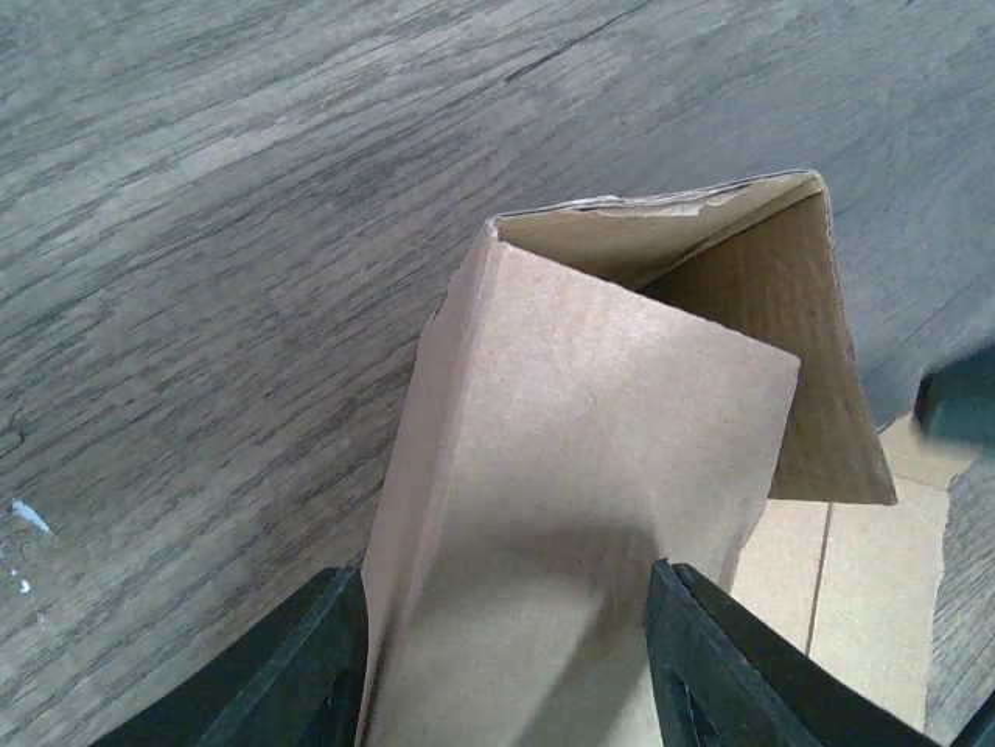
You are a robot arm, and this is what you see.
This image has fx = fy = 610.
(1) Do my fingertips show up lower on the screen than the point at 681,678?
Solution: No.
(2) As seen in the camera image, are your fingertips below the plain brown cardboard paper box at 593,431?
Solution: Yes.
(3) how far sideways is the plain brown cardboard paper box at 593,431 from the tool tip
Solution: Right 1.3 cm.
